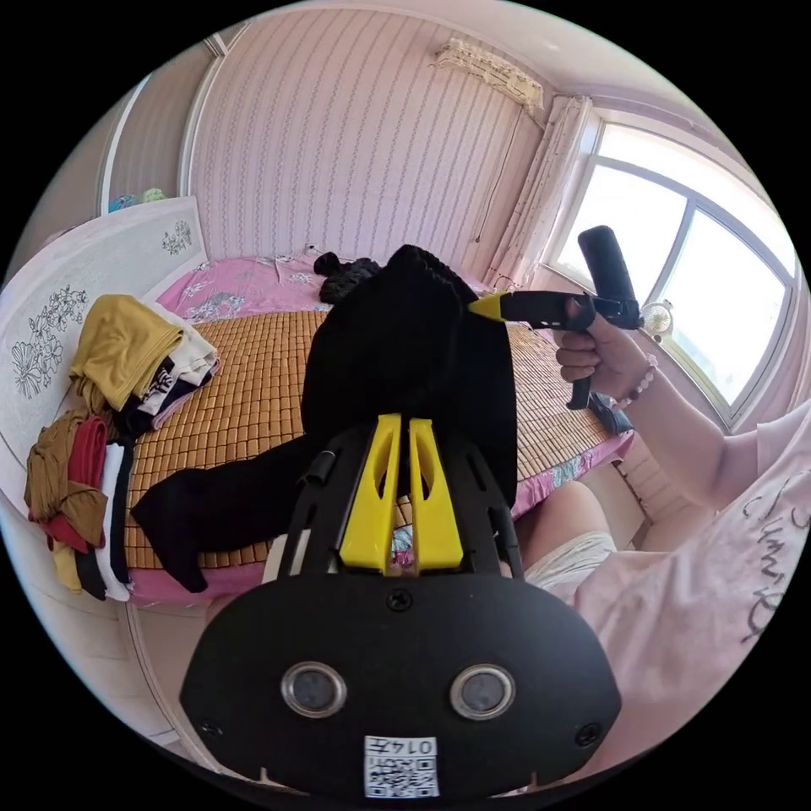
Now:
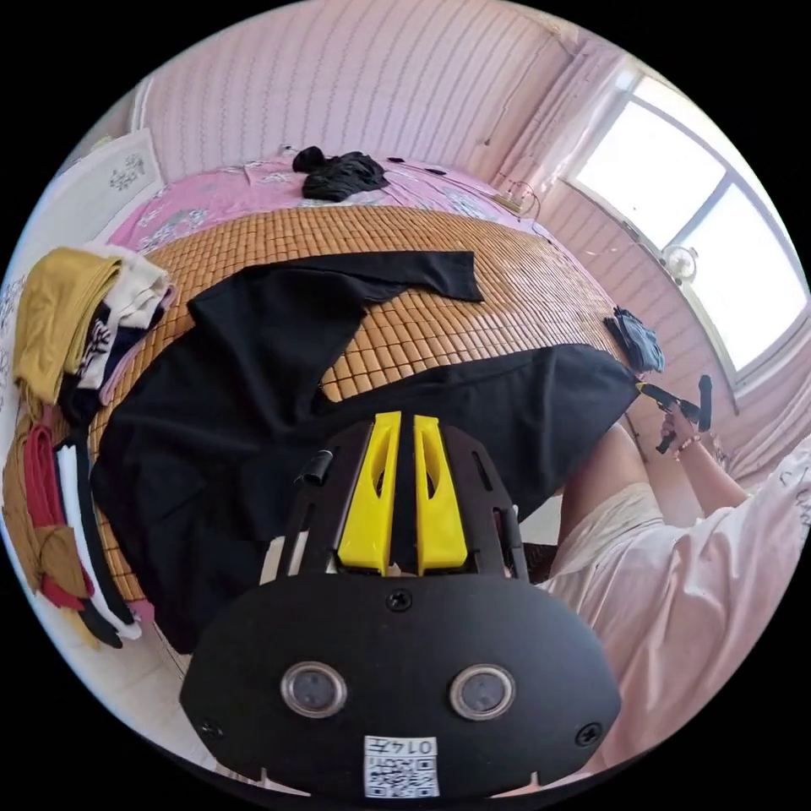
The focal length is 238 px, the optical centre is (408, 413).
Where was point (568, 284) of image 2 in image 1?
[541, 366]
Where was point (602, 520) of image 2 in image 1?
[547, 561]
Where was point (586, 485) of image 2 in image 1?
[541, 536]
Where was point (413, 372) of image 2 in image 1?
hidden
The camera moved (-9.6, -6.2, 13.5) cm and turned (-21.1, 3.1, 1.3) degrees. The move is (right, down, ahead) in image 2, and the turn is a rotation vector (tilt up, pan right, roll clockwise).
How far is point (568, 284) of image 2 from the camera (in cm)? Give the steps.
Same point in image 1: (541, 366)
Lens distortion: too large to triangulate
Depth by eye ≈ 81.9 cm
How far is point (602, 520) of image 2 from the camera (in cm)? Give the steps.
Same point in image 1: (547, 561)
Lens distortion: too large to triangulate
Depth by eye ≈ 31.1 cm
